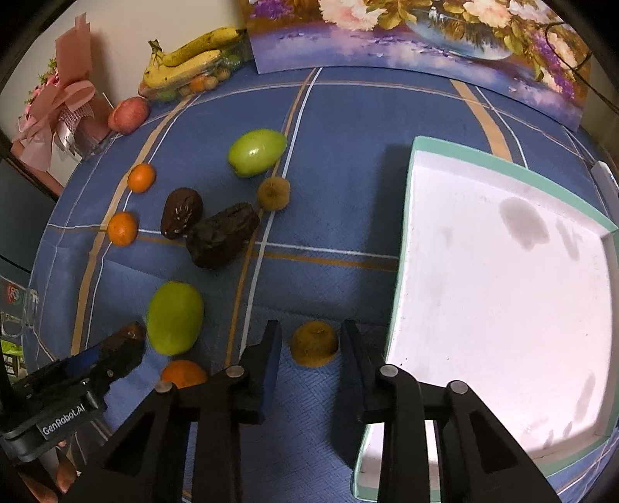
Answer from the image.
Which lies at the greater depth: the point at 254,252 or the point at 472,288? That would be the point at 254,252.
In this photo, does the point at 268,82 lie less than 8 inches from the point the shot was taken from? Write 1 for yes and 0 for no. 0
How much is the distance from the point at 472,288 to the point at 254,252? (Unit: inches) It comes to 5.9 inches.
What's the length of the vector from the point at 268,82 to the point at 383,150? (Unit: inches) Best guess: 8.5 inches.
How far is the point at 436,258 located from the point at 302,354? (Unit: inches) I'd say 4.0 inches.
